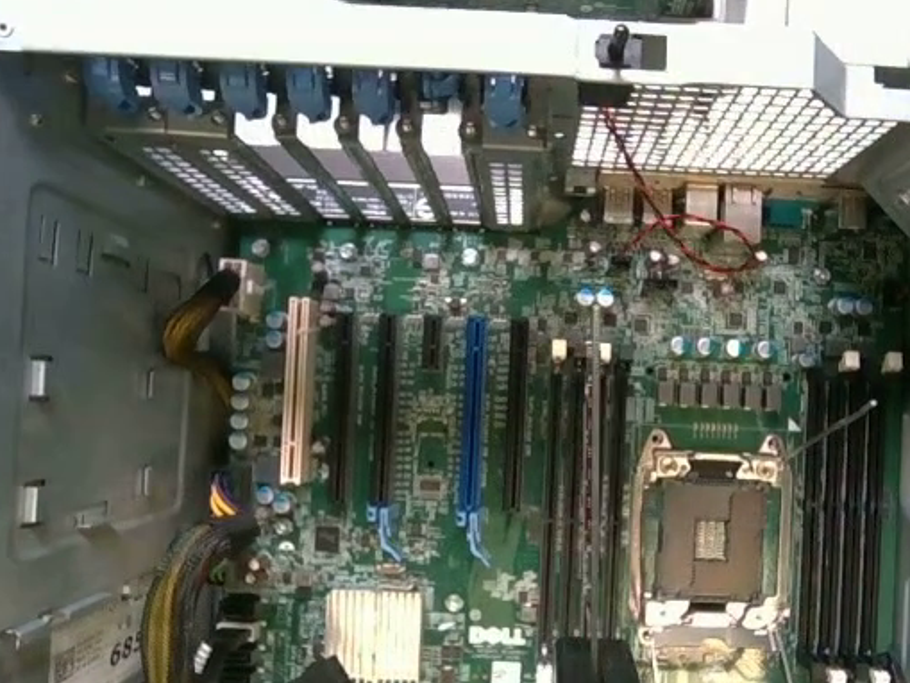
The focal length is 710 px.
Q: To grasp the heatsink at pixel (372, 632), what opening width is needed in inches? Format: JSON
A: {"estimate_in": 1.7}
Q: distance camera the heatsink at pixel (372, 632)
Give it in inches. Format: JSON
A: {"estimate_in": 12.9}
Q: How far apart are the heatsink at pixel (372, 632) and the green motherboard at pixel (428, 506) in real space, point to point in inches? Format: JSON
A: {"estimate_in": 2.5}
